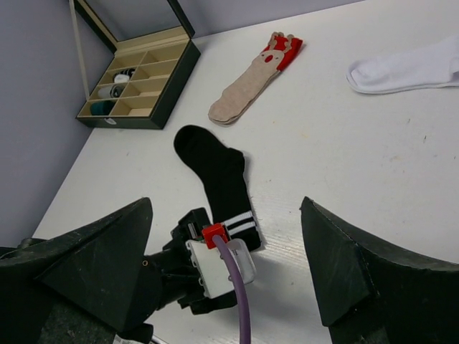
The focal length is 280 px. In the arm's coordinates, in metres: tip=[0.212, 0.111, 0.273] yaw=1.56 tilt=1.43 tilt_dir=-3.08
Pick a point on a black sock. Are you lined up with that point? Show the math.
Black sock: at (219, 165)
Where the gripper would land, going straight down: (335, 281)
Error right in the picture ≈ -0.171 m
Error up in the picture ≈ 0.214 m
Picture right, in the arm's axes = (cos(yaw), sin(yaw)) = (cos(1.56), sin(1.56)) = (0.011, 1.000)
Picture up, in the arm's axes = (-sin(yaw), cos(yaw)) = (-1.000, 0.011)
Move = error right × picture right + error up × picture up = -0.171 × (0.011, 1.000) + 0.214 × (-1.000, 0.011) = (-0.216, -0.169) m
New position = tip + move = (0.212, 0.111) + (-0.216, -0.169) = (-0.004, -0.058) m
Distance to move = √((-0.216)² + (-0.169)²) = 0.274 m
Lined up (within 0.02 m)? 0.274 ≥ 0.02, so no
